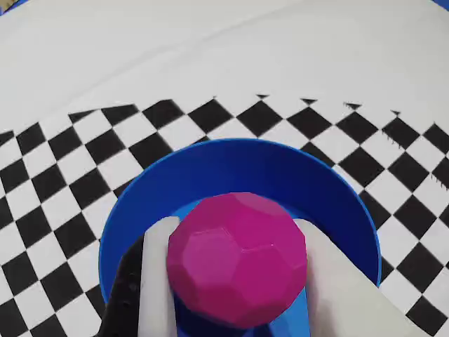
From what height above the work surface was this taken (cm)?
15.7 cm
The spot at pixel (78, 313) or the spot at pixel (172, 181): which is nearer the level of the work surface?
The spot at pixel (78, 313)
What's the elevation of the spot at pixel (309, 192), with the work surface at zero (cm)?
1.7 cm
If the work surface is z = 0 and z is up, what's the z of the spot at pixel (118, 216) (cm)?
3.5 cm
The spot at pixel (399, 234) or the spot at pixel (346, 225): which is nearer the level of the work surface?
The spot at pixel (399, 234)
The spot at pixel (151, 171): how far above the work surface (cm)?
3.7 cm
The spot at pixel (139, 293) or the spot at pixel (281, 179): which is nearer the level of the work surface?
The spot at pixel (281, 179)
